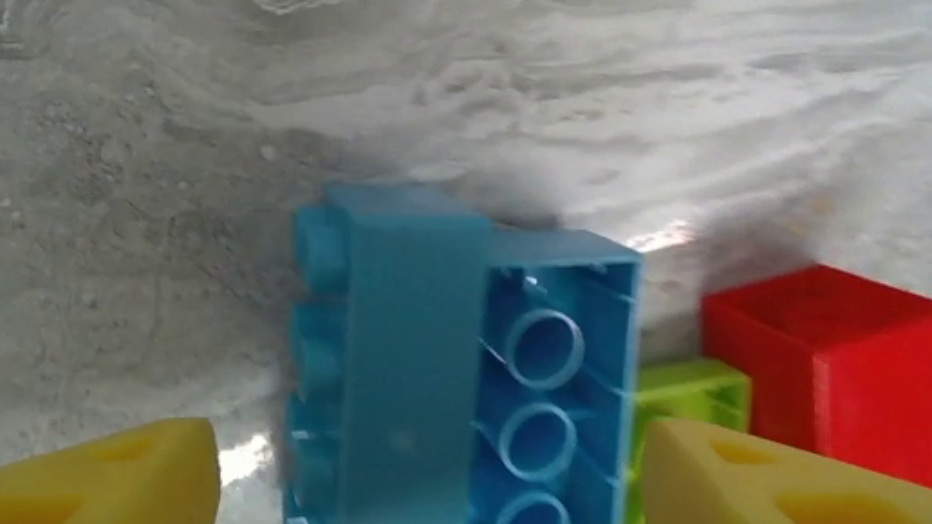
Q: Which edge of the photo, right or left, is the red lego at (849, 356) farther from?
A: left
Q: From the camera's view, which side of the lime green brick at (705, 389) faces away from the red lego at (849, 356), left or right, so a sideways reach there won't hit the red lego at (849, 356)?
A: left
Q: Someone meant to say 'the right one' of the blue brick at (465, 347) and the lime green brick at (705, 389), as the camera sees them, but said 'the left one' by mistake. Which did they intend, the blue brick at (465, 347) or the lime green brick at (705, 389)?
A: the lime green brick
